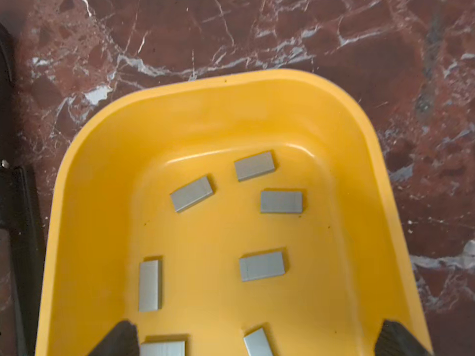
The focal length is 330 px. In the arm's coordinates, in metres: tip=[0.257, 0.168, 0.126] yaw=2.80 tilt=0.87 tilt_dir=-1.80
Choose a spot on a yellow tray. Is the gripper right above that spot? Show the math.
Yellow tray: at (212, 89)
Going straight down, the gripper lands at: (275, 315)
Error right in the picture ≈ -0.028 m
Error up in the picture ≈ 0.110 m
Picture right, in the arm's axes = (cos(yaw), sin(yaw)) = (cos(2.80), sin(2.80)) = (-0.942, 0.335)
Picture up, in the arm's axes = (-sin(yaw), cos(yaw)) = (-0.335, -0.942)
Move = error right * picture right + error up * picture up = -0.028 * (-0.942, 0.335) + 0.110 * (-0.335, -0.942) = (-0.010, -0.113) m
Goal = tip + move = (0.257, 0.168) + (-0.010, -0.113) = (0.247, 0.055) m
Length of the move = sqrt((-0.010)^2 + (-0.113)^2) = 0.113 m
Lined up (within 0.02 m)? 0.113 >= 0.02, so no
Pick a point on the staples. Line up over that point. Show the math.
Staples: at (261, 265)
Going straight down, the gripper lands at: (275, 315)
Error right in the picture ≈ -0.008 m
Error up in the picture ≈ 0.026 m
Picture right, in the arm's axes = (cos(yaw), sin(yaw)) = (cos(2.80), sin(2.80)) = (-0.942, 0.335)
Picture up, in the arm's axes = (-sin(yaw), cos(yaw)) = (-0.335, -0.942)
Move = error right * picture right + error up * picture up = -0.008 * (-0.942, 0.335) + 0.026 * (-0.335, -0.942) = (-0.001, -0.027) m
Goal = tip + move = (0.257, 0.168) + (-0.001, -0.027) = (0.256, 0.141) m
Length of the move = sqrt((-0.001)^2 + (-0.027)^2) = 0.027 m
Lined up to begin with (within 0.02 m)? 0.027 >= 0.02, so no
